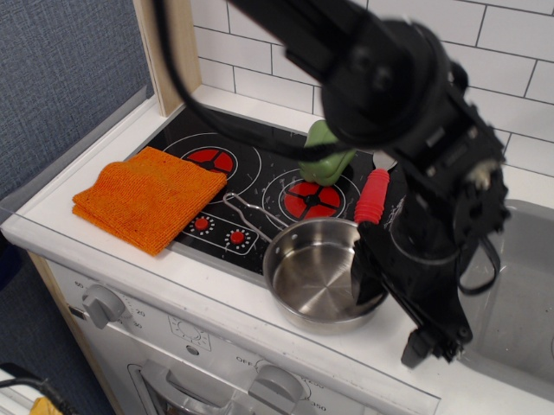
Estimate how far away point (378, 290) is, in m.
0.395
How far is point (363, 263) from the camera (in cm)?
35.9
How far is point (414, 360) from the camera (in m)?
0.347
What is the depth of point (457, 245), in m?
0.277
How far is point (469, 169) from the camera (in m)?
0.233
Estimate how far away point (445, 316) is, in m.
0.316
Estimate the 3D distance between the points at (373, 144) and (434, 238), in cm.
10.9
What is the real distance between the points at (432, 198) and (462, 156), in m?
0.051
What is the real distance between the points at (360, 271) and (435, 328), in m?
0.066
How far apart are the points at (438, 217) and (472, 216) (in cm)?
1.7
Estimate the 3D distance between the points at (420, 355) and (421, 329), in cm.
1.9
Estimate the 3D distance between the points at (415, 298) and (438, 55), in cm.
18.5
